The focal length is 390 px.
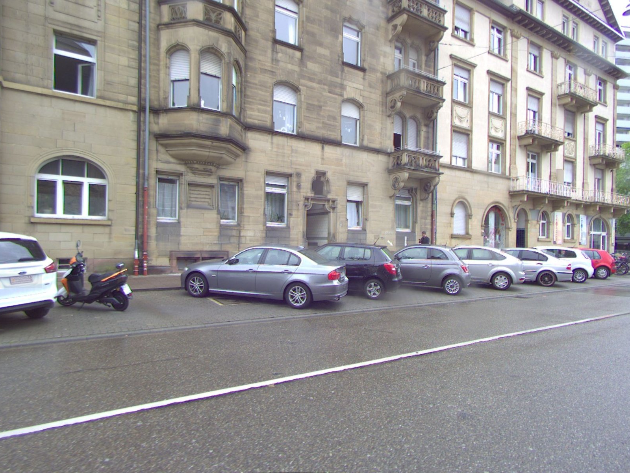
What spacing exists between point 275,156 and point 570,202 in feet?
83.7

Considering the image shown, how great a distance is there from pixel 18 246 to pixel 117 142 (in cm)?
701

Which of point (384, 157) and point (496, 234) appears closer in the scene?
point (384, 157)

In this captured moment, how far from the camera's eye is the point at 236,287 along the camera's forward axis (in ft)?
31.5

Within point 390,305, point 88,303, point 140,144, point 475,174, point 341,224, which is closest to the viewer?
point 88,303

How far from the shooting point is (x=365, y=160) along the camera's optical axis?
732 inches

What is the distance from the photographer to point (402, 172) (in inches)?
733

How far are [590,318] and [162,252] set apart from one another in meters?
12.1

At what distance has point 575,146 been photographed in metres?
31.0

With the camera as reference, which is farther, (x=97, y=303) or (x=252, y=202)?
(x=252, y=202)

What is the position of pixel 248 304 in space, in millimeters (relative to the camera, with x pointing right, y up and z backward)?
(-1598, -1569, -9193)

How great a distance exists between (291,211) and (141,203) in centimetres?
595

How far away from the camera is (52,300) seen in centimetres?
680

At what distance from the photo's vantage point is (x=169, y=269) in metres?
13.3

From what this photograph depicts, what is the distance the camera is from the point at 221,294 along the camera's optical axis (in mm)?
10066

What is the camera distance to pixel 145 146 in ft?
42.2

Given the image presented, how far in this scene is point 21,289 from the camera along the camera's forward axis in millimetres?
6255

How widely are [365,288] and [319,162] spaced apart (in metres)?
7.60

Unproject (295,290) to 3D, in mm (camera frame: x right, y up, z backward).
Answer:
(-473, -1238, -9165)

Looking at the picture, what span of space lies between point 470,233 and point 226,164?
50.5 feet

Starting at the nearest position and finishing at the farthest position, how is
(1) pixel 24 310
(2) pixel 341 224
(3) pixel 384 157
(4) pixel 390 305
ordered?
(1) pixel 24 310 < (4) pixel 390 305 < (2) pixel 341 224 < (3) pixel 384 157

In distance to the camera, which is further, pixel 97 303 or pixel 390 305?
pixel 390 305

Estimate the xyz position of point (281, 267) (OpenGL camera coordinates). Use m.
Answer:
(-0.82, -0.72, -9.23)
